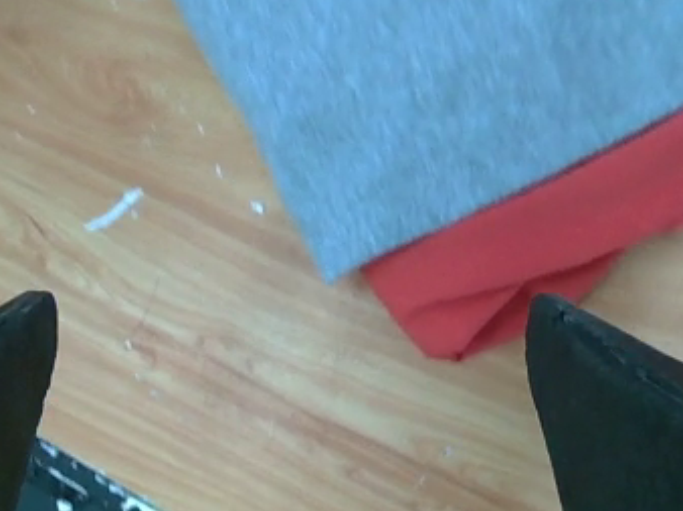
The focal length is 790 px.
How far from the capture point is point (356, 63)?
297 millimetres

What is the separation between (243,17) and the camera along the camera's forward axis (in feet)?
1.03

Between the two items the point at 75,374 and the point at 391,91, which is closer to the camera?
the point at 391,91

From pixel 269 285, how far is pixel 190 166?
0.219 ft

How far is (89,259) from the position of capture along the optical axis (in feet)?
1.19

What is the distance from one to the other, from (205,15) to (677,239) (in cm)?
20.8

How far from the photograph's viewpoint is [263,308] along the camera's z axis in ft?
1.11

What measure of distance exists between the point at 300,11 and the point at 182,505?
8.36 inches

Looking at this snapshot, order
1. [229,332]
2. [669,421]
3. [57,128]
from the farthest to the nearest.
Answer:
[57,128] → [229,332] → [669,421]

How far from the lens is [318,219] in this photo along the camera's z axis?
0.31 metres

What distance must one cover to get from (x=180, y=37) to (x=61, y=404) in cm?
17.9

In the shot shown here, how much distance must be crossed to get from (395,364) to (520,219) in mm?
81

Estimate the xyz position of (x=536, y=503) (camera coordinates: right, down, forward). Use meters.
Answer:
(0.072, 0.092, 0.302)

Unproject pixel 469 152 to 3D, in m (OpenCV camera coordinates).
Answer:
(0.046, -0.037, 0.285)

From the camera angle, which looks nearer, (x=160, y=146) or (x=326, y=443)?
(x=326, y=443)

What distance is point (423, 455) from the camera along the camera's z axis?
31.4 cm

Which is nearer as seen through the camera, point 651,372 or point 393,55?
point 651,372

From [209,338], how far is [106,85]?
0.13 m

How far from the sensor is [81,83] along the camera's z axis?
14.62 inches

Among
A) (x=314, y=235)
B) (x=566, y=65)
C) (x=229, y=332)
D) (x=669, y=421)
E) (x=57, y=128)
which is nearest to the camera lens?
(x=669, y=421)

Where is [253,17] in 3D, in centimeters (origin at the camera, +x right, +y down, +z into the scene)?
(-3.6, -9.7, 31.3)

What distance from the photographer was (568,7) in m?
0.28

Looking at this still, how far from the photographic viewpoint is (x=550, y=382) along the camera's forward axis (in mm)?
140
